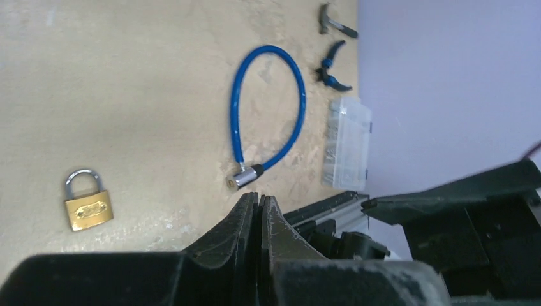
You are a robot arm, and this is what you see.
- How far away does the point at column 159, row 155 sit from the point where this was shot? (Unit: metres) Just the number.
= 0.330
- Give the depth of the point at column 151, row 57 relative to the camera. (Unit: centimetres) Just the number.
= 31.7
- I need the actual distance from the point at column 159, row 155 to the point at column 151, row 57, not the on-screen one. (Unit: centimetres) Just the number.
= 11.6
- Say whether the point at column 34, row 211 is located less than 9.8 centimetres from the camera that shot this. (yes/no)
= no
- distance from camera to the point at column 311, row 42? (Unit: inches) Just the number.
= 21.8
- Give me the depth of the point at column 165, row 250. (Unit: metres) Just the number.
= 0.341
